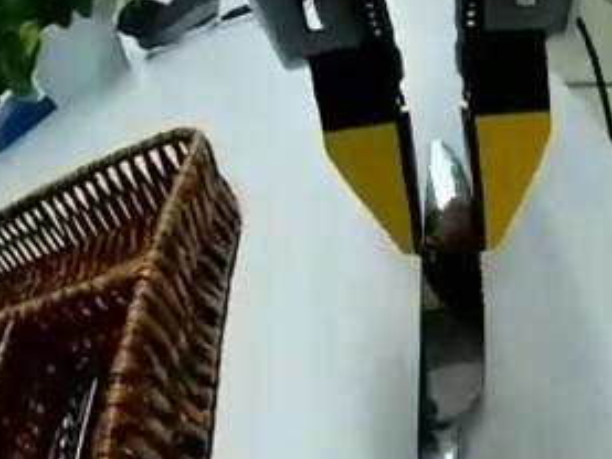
- the spot at column 484, row 173 / the spot at column 579, row 166 distance (centimetres): 12.7
- the spot at column 115, row 148 depth (centimetres): 39.1
- Euclidean distance the spot at column 376, row 429 to the spot at column 599, row 385 (centimetres): 7.7
- proximity winner the spot at column 566, row 208 vs the spot at column 599, row 385: spot at column 599, row 385
- the spot at column 599, row 270 / the spot at column 566, row 208 distance (centimetres): 4.0
- the spot at column 579, row 166 to the spot at column 484, row 173 depth separation (centimetres): 8.9
